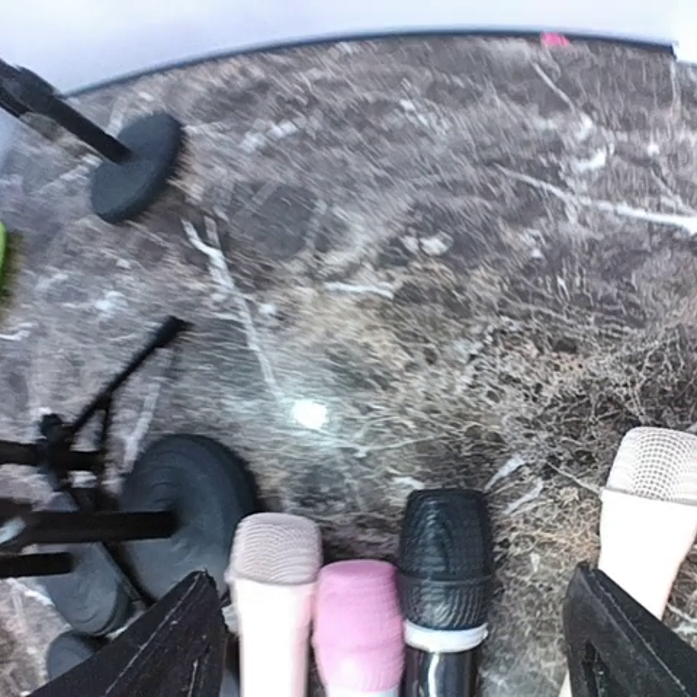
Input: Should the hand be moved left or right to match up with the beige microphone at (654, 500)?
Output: right
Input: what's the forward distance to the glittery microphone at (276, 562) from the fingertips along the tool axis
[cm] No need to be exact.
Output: 9 cm
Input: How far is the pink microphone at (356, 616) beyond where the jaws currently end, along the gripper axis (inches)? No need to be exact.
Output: 3 in
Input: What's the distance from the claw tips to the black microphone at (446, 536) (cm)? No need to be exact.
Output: 11 cm
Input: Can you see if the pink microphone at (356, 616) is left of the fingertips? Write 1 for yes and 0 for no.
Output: 1
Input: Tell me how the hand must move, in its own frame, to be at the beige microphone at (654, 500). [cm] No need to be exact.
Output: right 10 cm, down 4 cm, forward 7 cm
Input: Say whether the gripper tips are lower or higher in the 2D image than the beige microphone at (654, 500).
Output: lower
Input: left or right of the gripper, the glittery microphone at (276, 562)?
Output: left
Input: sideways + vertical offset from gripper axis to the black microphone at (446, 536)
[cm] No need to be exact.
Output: right 2 cm, down 7 cm
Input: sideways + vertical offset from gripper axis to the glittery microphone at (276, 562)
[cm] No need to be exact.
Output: left 5 cm, down 9 cm
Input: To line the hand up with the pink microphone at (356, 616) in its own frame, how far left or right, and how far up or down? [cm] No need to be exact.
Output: left 2 cm, down 11 cm
